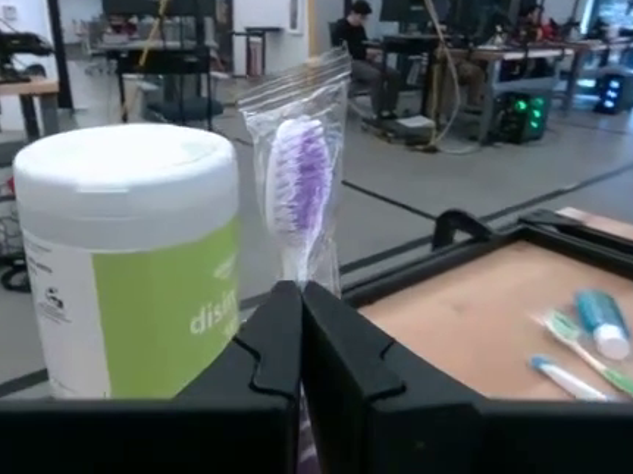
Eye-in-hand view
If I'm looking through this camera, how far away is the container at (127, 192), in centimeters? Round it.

19 centimeters

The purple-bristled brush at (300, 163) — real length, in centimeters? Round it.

4 centimeters

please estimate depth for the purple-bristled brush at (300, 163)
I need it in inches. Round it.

4 inches

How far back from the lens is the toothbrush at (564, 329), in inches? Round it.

17 inches

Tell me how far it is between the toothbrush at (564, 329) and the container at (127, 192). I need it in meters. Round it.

0.42 meters

